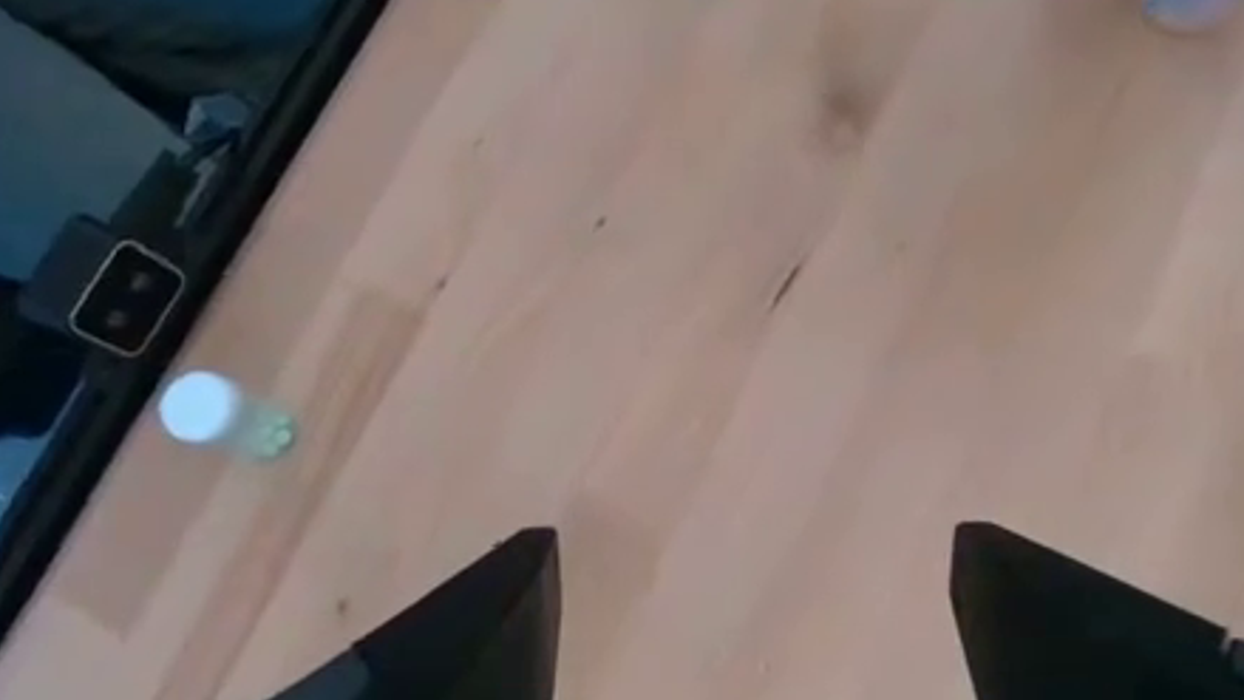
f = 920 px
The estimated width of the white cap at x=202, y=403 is 0.03m.
